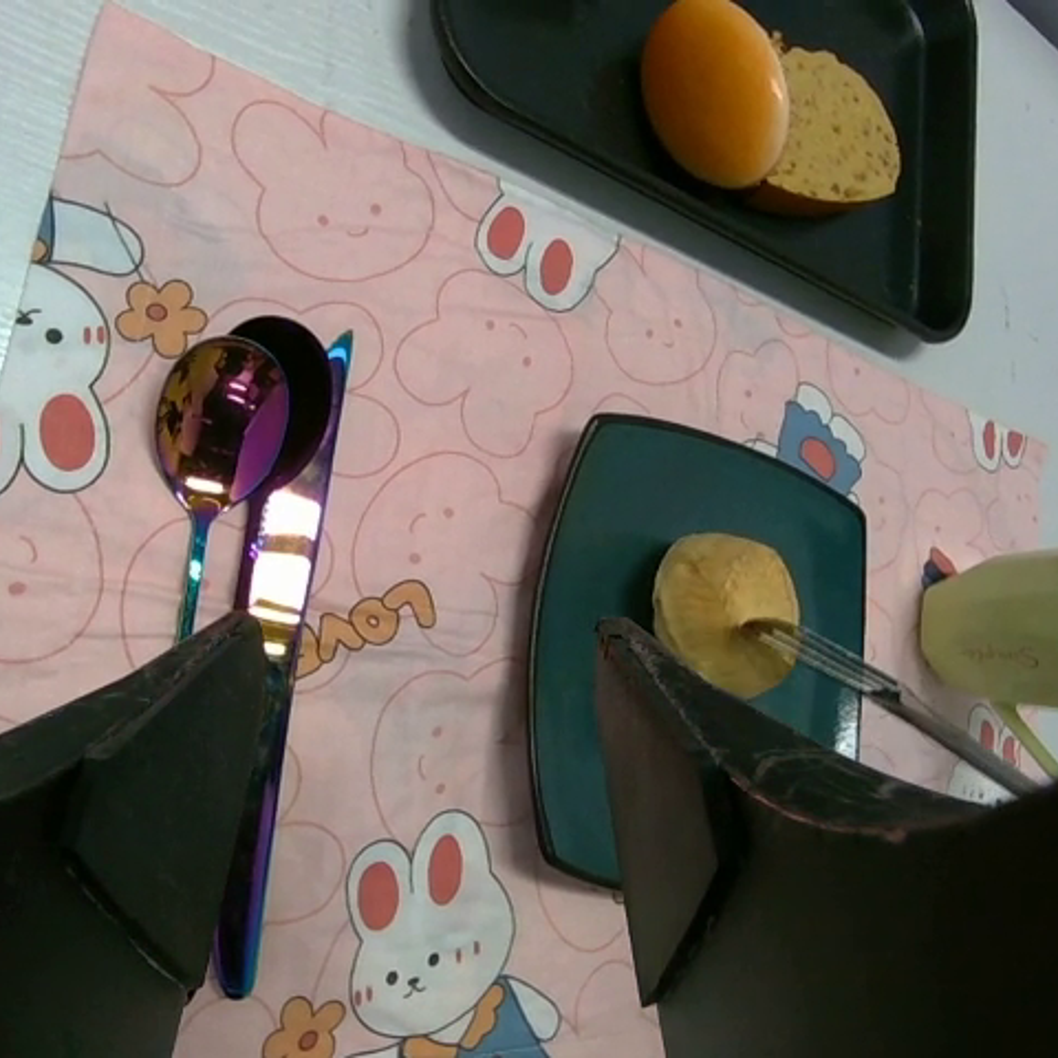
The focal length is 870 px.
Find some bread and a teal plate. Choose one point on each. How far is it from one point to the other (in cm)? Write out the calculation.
Bread: at (710, 67), depth ≈ 35.8 cm
Teal plate: at (653, 483), depth ≈ 34.5 cm
Gap in the image plane ≈ 17.7 cm
Depth gap = 35.8 − 34.5 = 1.3 cm
Total distance = √(gap in the image plane² + depth gap²) = √(17.7² + 1.3²) = 17.7 cm
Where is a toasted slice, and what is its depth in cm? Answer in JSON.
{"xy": [838, 164], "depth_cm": 42.5}
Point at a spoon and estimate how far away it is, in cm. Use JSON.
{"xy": [221, 413], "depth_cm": 24.9}
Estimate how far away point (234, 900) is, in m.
0.264
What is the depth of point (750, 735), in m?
0.091
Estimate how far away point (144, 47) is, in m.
0.279
